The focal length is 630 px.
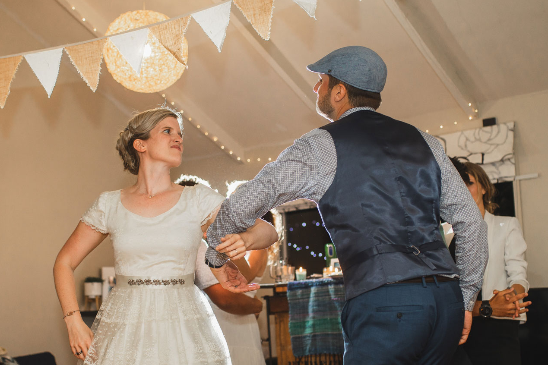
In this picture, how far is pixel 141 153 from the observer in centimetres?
234

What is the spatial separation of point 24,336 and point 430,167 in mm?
4271

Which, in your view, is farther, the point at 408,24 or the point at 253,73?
the point at 253,73

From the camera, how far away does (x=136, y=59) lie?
10.9 feet

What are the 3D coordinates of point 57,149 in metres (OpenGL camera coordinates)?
(-1.96, 0.30, -5.65)

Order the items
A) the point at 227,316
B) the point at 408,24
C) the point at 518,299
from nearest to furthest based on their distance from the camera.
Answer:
the point at 518,299 → the point at 227,316 → the point at 408,24

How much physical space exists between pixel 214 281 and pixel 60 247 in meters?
3.32

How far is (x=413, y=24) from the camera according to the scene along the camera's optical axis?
4.45 meters

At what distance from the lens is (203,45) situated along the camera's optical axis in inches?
214

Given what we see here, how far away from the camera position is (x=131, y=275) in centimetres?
207

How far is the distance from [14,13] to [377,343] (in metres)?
4.87

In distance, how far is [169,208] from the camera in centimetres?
216

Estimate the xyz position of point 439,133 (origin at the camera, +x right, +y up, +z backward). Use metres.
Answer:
(1.40, 0.41, -5.40)

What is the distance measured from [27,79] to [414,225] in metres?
4.51

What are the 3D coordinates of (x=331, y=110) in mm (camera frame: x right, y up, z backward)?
(188, 234, -2076)

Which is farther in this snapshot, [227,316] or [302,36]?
[302,36]

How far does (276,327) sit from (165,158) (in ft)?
7.17

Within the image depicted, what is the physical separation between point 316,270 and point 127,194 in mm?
3790

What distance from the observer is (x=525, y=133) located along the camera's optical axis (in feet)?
16.5

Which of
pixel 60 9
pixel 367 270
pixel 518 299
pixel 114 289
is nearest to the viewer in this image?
pixel 367 270

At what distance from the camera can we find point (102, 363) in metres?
1.92

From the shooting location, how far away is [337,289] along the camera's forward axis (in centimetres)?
383
